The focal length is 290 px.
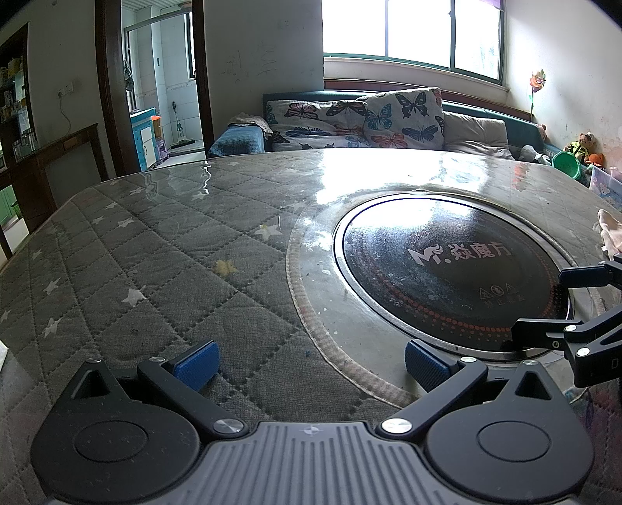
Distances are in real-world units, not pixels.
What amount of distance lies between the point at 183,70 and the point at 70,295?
4.411m

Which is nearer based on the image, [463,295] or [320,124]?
[463,295]

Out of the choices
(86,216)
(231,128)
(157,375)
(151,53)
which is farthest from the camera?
(151,53)

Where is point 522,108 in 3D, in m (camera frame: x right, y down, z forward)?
(2.097, -1.669, 1.979)

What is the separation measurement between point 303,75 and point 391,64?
3.334ft

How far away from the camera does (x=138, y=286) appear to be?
0.207 m

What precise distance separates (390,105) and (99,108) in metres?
2.110

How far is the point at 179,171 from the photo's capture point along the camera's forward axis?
1.452ft

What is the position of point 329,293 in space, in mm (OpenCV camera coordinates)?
(11, 14, 203)

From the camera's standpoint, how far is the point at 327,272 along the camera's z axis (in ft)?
0.725

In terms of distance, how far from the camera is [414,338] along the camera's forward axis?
169 millimetres

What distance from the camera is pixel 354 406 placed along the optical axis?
0.133 meters

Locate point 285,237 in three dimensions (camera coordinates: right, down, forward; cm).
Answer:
(-2.6, -3.3, 25.7)

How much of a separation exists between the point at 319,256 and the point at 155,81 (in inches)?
171.47

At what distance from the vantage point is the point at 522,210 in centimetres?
31.8

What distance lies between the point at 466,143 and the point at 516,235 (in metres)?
1.773

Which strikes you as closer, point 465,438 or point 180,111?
point 465,438

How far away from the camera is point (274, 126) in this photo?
1547 millimetres

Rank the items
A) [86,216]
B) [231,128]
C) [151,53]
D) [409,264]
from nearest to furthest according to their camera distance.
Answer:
[409,264]
[86,216]
[231,128]
[151,53]

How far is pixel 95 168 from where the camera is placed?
170.8 centimetres

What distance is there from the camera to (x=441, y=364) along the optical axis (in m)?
0.105

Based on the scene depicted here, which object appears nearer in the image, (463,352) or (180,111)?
(463,352)

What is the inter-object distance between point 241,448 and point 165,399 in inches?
1.26
